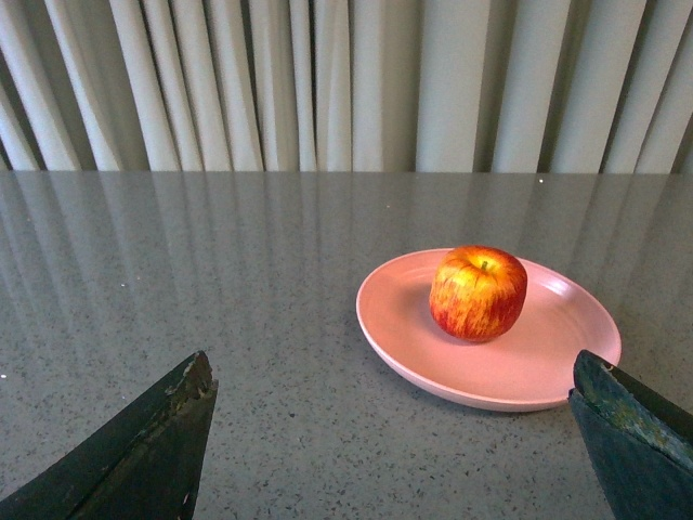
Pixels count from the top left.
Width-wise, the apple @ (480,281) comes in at 7 cm.
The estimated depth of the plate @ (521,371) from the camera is 31 cm.
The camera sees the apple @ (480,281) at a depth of 30 cm.
